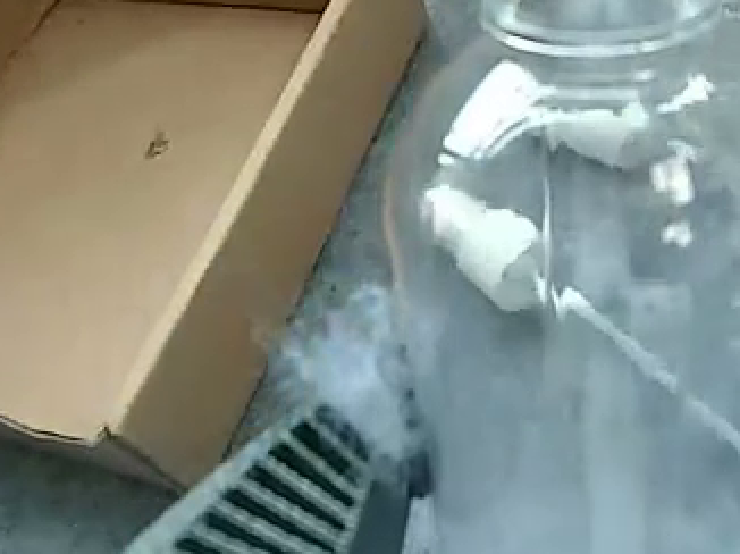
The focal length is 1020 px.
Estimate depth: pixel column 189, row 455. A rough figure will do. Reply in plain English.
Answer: Estimated at 23 centimeters.
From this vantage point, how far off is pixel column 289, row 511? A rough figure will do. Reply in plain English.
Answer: Maybe 11 centimeters.
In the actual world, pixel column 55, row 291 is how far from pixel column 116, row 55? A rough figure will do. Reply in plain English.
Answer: Estimated: 9 centimeters.
